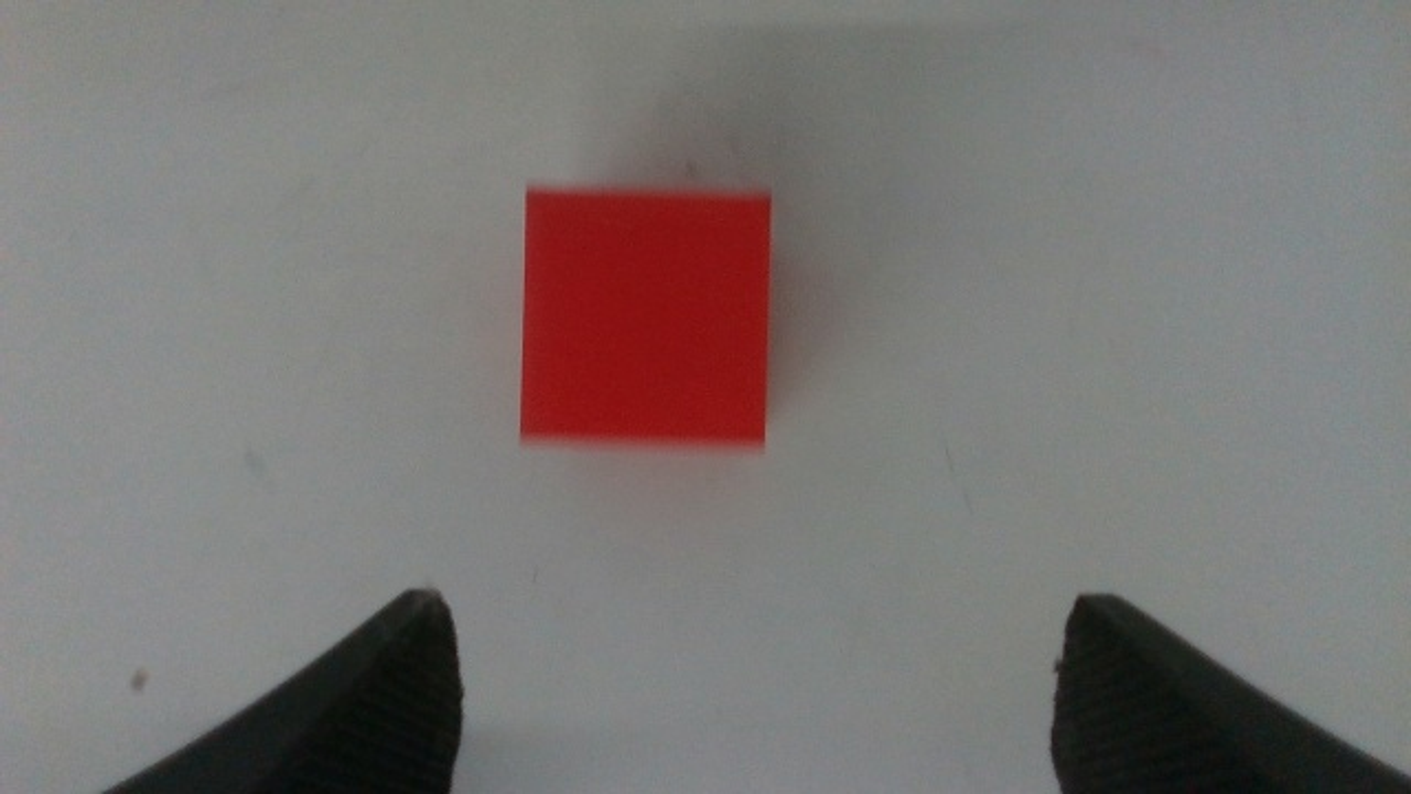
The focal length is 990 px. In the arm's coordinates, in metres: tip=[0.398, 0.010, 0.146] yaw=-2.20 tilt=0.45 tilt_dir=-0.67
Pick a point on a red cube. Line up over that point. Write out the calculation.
Red cube: at (644, 261)
Going straight down, the gripper lands at: (719, 581)
Gap right in the image ≈ -0.016 m
Gap up in the image ≈ 0.068 m
Image right, in the arm's axes = (cos(yaw), sin(yaw)) = (cos(-2.20), sin(-2.20)) = (-0.589, -0.808)
Image up, in the arm's axes = (-sin(yaw), cos(yaw)) = (0.808, -0.589)
Move = gap right × image right + gap up × image up = -0.016 × (-0.589, -0.808) + 0.068 × (0.808, -0.589) = (0.064, -0.027) m
Goal = tip + move = (0.398, 0.010) + (0.064, -0.027) = (0.462, -0.017) m
Distance to move = √(0.064² + (-0.027)²) = 0.069 m
Lined up already (within 0.02 m)? 0.069 ≥ 0.02, so no
